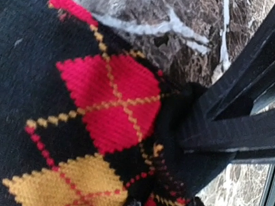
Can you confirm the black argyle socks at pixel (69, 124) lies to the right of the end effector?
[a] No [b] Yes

a

